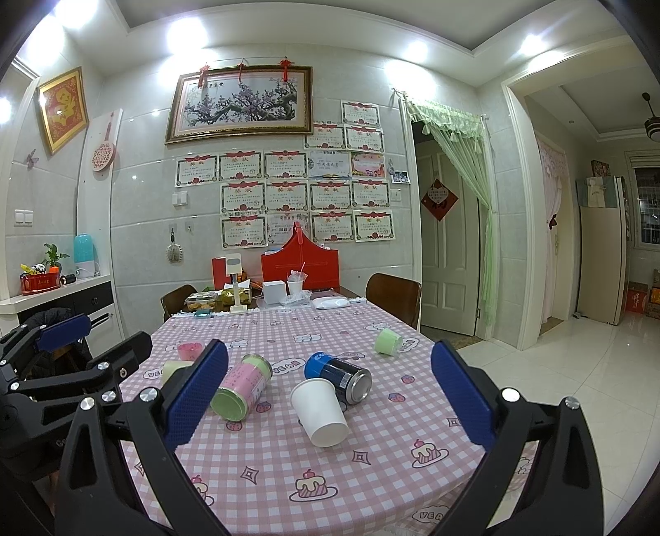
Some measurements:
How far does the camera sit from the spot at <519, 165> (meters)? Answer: 1.587 meters
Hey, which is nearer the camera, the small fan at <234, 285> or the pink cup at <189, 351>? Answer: the pink cup
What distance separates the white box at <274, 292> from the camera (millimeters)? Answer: 1131 millimeters
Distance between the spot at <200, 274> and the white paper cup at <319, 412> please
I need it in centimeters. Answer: 137.1 centimeters
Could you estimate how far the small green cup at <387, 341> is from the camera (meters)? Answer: 0.554 meters
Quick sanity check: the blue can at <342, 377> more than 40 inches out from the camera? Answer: no
